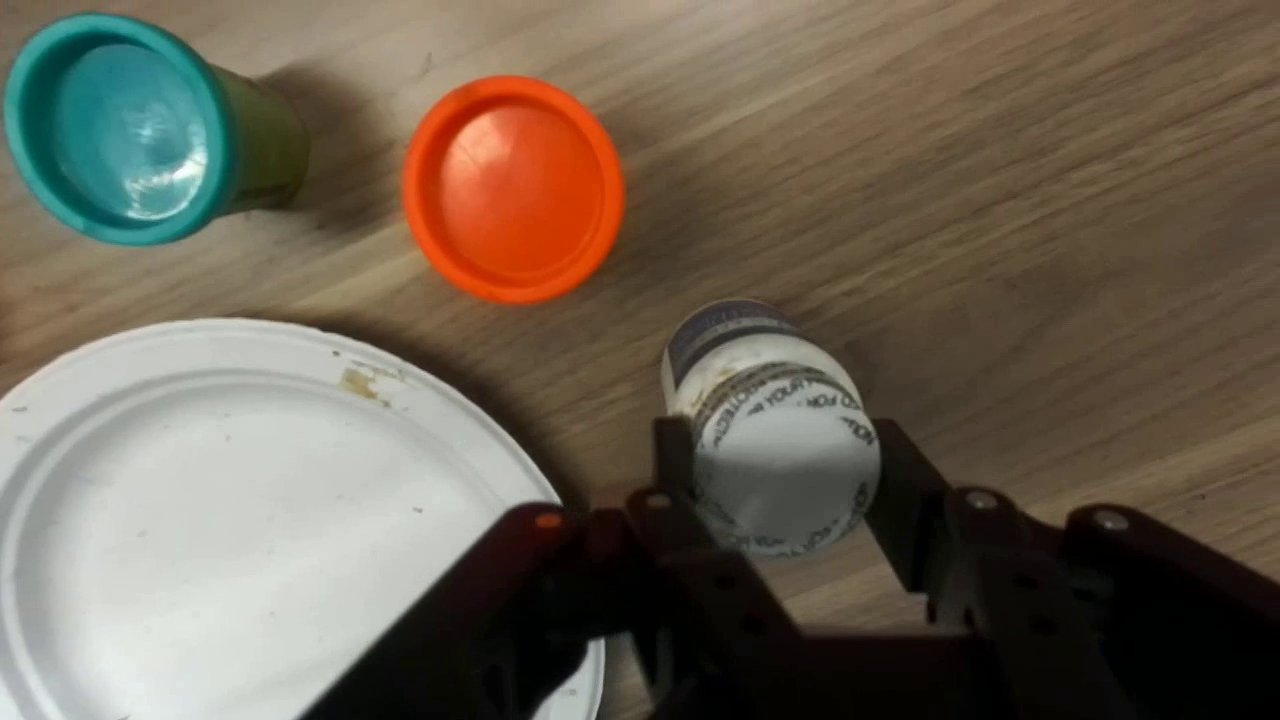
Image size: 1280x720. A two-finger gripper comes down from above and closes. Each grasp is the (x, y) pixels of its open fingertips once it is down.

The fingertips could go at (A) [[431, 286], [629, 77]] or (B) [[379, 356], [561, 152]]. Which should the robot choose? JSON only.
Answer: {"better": "A", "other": "finger_hits_object"}

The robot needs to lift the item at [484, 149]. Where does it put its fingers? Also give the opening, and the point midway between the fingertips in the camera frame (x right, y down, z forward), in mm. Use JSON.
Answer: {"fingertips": [[514, 42], [550, 326]], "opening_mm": 73, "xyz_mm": [-29, -46, 194]}

